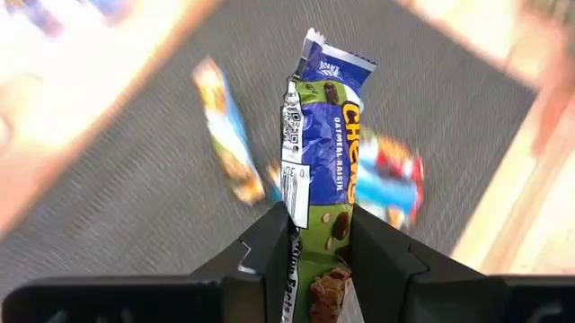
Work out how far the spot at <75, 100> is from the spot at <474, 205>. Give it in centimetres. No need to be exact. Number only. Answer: 42
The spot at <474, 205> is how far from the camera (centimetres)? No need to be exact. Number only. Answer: 29
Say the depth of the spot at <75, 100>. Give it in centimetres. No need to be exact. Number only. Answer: 29
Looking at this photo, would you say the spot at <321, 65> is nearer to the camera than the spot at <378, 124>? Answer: Yes
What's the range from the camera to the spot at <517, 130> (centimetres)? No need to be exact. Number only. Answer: 31
